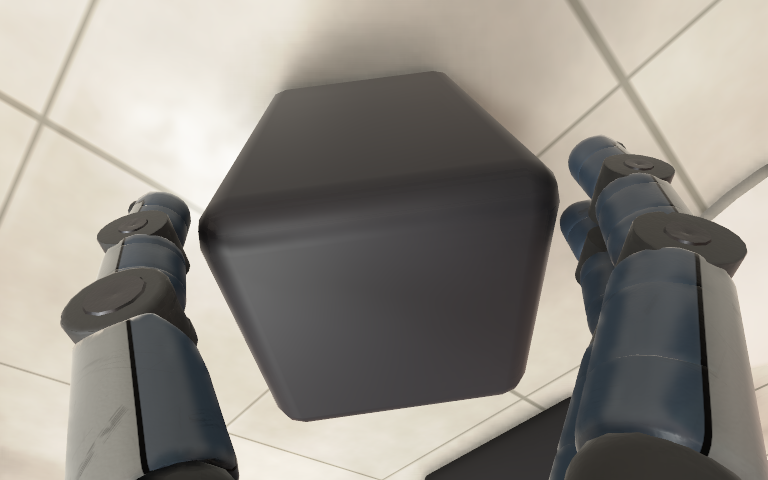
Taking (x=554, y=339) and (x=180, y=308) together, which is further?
(x=554, y=339)

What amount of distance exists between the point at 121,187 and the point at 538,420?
0.590m

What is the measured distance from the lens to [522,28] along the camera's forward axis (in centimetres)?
25.1

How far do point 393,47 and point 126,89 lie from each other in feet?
0.607

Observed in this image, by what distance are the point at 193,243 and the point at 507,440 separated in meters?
0.525

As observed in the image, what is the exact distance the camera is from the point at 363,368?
0.527 feet

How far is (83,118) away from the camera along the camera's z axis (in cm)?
25.9

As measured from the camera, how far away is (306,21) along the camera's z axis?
0.238 metres

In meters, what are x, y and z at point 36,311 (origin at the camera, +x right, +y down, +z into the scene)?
(-0.336, 0.069, 0.355)

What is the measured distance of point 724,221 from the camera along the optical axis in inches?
13.67

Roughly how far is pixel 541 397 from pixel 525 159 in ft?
1.663

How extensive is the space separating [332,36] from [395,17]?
0.142 feet

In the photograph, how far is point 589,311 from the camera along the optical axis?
95 millimetres

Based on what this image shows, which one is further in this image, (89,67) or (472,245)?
(89,67)

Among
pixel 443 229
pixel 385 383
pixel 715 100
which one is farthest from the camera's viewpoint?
pixel 715 100

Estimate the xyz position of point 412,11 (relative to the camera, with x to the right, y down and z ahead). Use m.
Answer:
(0.019, -0.149, 0.240)

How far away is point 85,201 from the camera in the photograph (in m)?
0.295

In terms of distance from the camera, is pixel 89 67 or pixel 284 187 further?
pixel 89 67

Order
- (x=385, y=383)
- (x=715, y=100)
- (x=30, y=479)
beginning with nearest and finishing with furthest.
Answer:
(x=385, y=383) → (x=715, y=100) → (x=30, y=479)

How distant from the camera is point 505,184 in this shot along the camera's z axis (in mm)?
120

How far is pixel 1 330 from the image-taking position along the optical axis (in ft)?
1.197

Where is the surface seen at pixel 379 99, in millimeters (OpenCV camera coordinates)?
(-2, -78, 203)

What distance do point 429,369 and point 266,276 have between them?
0.281 ft
